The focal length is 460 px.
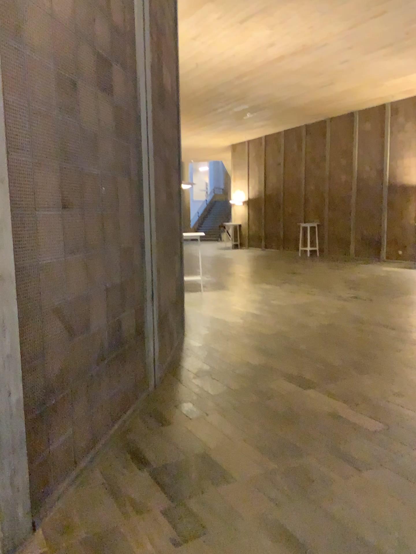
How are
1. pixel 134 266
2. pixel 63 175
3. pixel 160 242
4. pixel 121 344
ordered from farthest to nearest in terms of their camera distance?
pixel 160 242 → pixel 134 266 → pixel 121 344 → pixel 63 175

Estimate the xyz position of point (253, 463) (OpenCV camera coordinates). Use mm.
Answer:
(288, 1195, 2857)

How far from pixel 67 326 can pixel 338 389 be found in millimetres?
2539

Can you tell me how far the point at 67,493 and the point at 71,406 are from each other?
0.46 meters

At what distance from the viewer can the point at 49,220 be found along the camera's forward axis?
2385 mm

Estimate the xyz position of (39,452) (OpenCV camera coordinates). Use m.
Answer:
(-0.85, 0.92, 2.34)

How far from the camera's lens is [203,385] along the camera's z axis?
4.21m

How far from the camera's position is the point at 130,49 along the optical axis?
343 centimetres

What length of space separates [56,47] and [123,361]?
2.11 meters

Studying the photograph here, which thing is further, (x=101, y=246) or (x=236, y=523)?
(x=101, y=246)

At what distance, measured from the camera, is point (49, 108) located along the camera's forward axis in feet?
7.77

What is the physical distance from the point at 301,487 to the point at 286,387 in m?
1.55

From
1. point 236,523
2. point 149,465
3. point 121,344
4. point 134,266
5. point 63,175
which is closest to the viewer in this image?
point 236,523

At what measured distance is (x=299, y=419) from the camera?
3.47 metres

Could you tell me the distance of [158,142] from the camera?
4156 millimetres

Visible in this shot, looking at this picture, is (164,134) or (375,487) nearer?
(375,487)

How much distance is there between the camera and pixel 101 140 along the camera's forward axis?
9.85 ft

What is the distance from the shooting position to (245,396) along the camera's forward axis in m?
3.95

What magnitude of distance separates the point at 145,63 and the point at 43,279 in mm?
2253

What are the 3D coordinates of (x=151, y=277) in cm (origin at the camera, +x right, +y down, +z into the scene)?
(-48, 5, 400)

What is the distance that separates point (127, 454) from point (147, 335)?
1139mm

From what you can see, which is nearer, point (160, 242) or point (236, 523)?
point (236, 523)

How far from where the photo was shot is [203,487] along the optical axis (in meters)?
2.61
